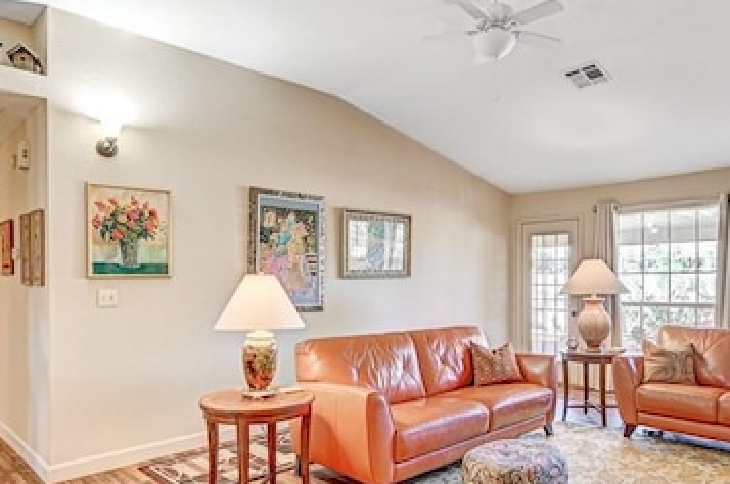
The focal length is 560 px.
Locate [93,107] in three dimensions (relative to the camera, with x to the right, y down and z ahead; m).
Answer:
(-1.80, -0.89, 4.11)

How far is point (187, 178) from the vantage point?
453 cm

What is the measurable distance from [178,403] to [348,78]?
2.98 m

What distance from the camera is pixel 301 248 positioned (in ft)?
16.9

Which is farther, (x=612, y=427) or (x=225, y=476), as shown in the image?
(x=612, y=427)

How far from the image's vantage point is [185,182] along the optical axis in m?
4.52

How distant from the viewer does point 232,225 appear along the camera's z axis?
4.76 metres

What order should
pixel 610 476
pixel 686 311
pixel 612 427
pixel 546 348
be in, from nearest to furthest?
pixel 610 476
pixel 612 427
pixel 686 311
pixel 546 348

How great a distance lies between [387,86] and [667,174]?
319cm

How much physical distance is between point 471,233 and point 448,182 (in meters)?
0.71

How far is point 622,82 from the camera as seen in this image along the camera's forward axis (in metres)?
4.26

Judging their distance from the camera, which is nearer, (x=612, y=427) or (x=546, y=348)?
(x=612, y=427)

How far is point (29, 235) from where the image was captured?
169 inches

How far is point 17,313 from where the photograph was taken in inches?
181

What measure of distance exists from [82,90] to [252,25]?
1.21m

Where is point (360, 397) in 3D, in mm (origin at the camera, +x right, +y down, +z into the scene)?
(-7, 906, 3238)

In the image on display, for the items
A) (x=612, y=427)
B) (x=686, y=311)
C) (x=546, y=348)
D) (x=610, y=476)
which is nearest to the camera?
(x=610, y=476)

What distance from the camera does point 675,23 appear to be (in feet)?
11.4

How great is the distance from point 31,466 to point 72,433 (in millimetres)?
518

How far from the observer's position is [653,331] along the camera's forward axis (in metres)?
5.91

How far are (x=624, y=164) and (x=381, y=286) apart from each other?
286cm

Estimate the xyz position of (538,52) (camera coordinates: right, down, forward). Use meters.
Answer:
(1.29, -1.38, 4.08)
